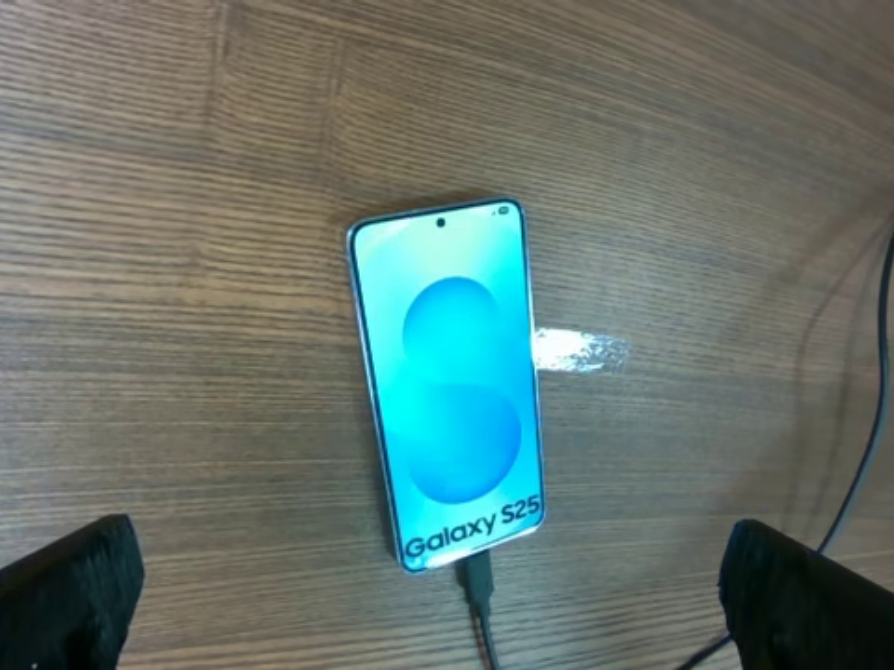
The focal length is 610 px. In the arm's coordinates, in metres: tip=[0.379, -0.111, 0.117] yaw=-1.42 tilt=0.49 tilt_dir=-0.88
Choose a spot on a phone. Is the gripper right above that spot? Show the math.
Phone: at (436, 259)
Going straight down, the gripper lands at: (280, 358)
Error right in the image ~ 0.056 m
Error up in the image ~ 0.034 m
Image right, in the arm's axes = (cos(yaw), sin(yaw)) = (cos(-1.42), sin(-1.42)) = (0.150, -0.989)
Image up, in the arm's axes = (-sin(yaw), cos(yaw)) = (0.989, 0.150)
Move = error right * image right + error up * image up = 0.056 * (0.150, -0.989) + 0.034 * (0.989, 0.150) = (0.042, -0.050) m
Target = tip + move = (0.379, -0.111) + (0.042, -0.050) = (0.421, -0.161) m
Length of the move = sqrt(0.042**2 + (-0.050)**2) = 0.065 m
Lined up (within 0.02 m)? 0.065 >= 0.02, so no
